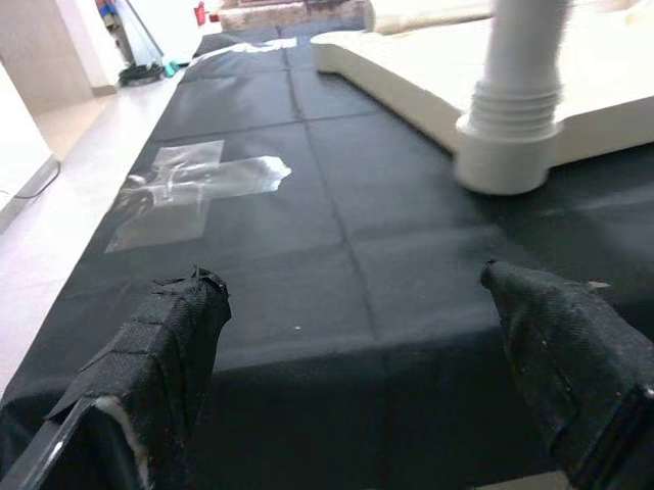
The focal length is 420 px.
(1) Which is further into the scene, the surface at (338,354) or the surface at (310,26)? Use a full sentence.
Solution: Between the surface at (338,354) and the surface at (310,26), the object deeper in the scene is the surface at (310,26).
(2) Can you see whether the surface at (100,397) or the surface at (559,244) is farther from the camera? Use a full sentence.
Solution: Out of the surface at (100,397) and the surface at (559,244), the one further from the camera is the surface at (559,244).
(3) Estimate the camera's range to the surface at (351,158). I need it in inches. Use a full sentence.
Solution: The z-distance from the camera to the surface at (351,158) is 13.2 inches.
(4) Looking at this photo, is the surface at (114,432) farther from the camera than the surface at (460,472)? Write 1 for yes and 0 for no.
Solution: 0
